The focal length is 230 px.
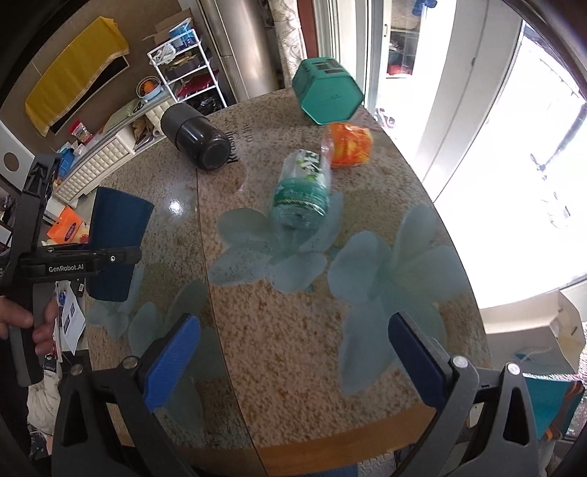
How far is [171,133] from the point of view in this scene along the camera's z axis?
31.5cm

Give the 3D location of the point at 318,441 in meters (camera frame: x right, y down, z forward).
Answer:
(0.028, 0.227, 0.194)

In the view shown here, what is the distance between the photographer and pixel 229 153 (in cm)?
32.7

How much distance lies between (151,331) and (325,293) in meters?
0.256

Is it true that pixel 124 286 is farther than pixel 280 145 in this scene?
No

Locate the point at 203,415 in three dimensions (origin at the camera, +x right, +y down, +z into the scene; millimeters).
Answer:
(-121, 220, 219)

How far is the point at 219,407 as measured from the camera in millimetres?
222

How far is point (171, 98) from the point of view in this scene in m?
1.189

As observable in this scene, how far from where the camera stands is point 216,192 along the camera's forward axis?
1.071 feet

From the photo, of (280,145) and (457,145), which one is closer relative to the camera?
(280,145)

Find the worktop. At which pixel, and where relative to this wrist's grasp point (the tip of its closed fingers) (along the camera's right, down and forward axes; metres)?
(294, 349), offset (-0.003, 0.077, 0.109)

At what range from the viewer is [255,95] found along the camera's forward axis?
1324 mm

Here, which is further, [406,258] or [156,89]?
[156,89]

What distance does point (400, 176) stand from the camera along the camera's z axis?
0.965ft

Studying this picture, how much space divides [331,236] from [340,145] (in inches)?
4.55

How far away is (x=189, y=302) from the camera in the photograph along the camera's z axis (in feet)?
0.896

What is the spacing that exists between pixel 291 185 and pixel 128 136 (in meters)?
2.051

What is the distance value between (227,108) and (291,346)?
0.472 metres
